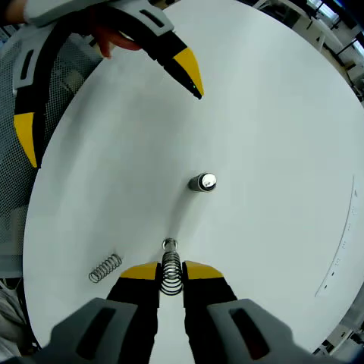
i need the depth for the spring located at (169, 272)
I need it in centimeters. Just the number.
10.4
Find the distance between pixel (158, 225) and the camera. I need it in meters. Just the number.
0.175
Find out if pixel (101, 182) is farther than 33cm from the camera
no
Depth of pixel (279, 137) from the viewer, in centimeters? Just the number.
19.6
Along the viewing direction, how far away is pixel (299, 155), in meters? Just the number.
0.198
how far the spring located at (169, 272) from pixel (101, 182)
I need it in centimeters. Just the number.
12.8
